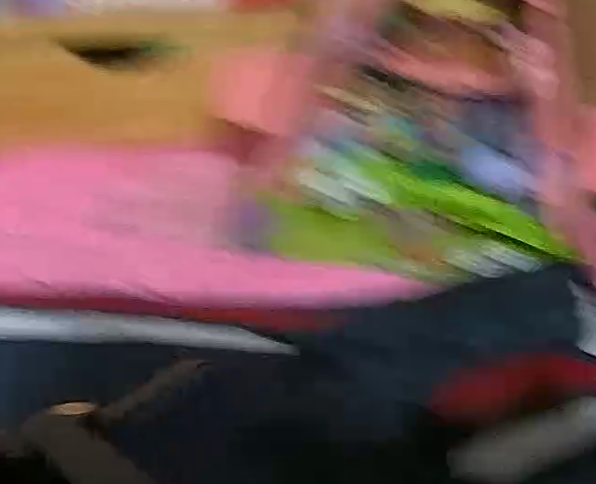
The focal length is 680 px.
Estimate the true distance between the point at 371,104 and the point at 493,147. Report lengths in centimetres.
5.6cm
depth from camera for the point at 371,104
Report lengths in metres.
0.294m
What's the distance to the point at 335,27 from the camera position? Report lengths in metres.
0.267m
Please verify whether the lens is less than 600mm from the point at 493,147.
yes
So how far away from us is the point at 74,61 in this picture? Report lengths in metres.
0.386m
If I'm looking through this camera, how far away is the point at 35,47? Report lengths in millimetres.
377mm
